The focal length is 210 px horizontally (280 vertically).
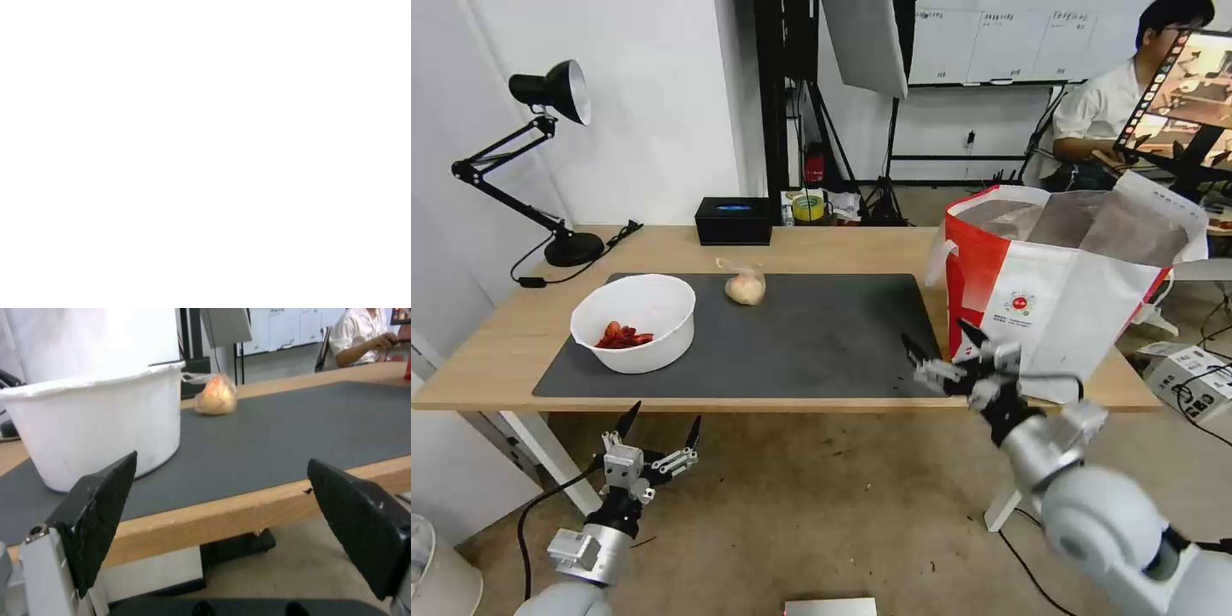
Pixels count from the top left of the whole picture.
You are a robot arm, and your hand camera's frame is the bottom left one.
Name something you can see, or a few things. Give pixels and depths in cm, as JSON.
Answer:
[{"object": "bag", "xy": [216, 395], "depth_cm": 43.2}, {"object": "bowl", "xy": [98, 423], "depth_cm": 20.4}]

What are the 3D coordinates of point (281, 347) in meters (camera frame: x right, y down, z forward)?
(1.072, -1.209, 2.882)

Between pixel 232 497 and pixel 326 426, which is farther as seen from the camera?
pixel 326 426

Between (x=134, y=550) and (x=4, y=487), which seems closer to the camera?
(x=134, y=550)

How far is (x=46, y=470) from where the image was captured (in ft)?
0.78

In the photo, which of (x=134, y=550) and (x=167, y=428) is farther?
(x=167, y=428)

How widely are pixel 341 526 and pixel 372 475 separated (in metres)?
0.15

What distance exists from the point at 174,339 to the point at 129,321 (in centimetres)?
16.0

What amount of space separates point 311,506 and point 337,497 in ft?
0.38

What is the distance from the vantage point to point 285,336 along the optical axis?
2.85m

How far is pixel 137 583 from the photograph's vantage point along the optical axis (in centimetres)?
107.4

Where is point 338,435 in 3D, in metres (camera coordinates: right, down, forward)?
(0.187, -0.029, 0.289)

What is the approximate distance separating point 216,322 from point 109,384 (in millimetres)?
1899

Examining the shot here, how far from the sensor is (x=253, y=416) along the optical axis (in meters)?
0.41

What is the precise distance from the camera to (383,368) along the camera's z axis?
2.328 feet

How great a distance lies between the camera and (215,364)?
2.90 metres

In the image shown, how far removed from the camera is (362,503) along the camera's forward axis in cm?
8.2

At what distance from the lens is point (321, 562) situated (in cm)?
114.0
